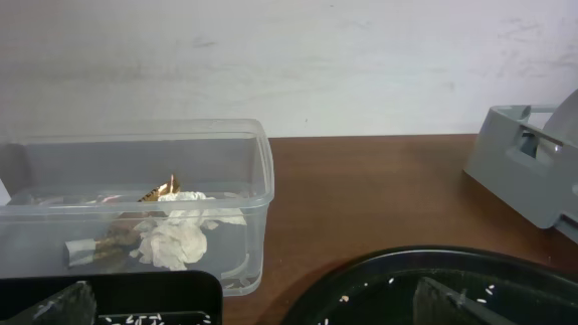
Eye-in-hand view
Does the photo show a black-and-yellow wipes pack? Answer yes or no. No
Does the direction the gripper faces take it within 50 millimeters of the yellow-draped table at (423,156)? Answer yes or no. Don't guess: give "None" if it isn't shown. None
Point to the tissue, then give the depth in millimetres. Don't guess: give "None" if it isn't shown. (177,236), 279 millimeters
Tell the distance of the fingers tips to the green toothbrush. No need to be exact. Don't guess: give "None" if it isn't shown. None
